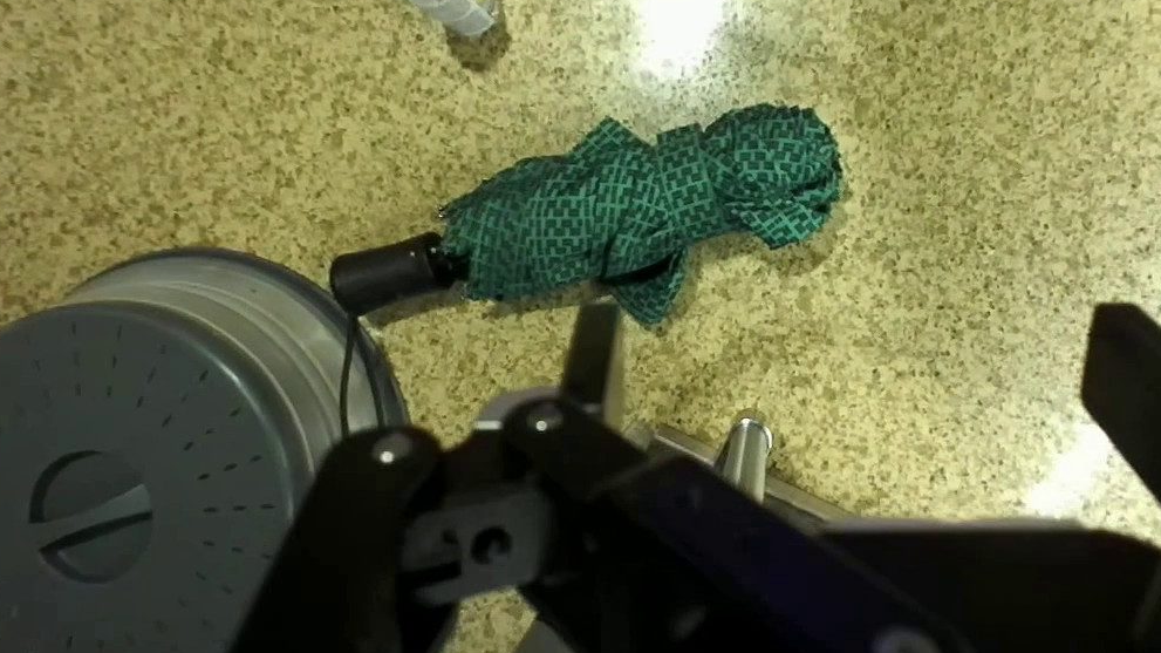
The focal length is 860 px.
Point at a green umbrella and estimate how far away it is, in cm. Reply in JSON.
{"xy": [593, 216], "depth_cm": 42.5}
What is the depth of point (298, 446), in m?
0.427
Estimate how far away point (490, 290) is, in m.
0.452
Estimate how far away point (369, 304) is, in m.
0.467
